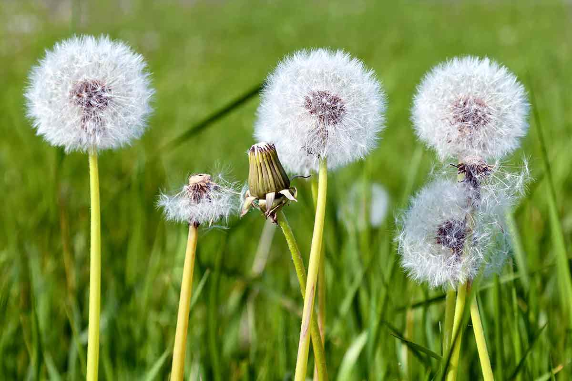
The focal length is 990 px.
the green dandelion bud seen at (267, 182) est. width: 14 mm.
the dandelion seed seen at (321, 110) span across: 43 mm.
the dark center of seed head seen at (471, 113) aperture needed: 14 mm.
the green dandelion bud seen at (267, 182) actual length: 27 mm.
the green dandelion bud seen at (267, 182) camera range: 333 mm.
